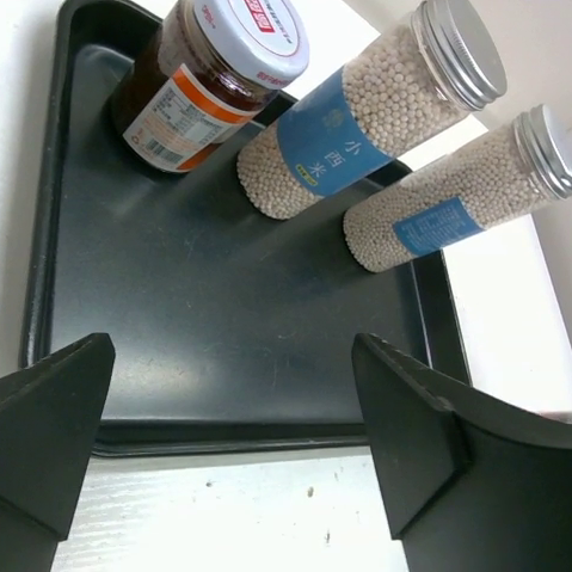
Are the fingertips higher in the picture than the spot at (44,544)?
Yes
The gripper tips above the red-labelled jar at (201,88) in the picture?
No
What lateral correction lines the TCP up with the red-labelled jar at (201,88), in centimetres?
Left: 1.5 centimetres
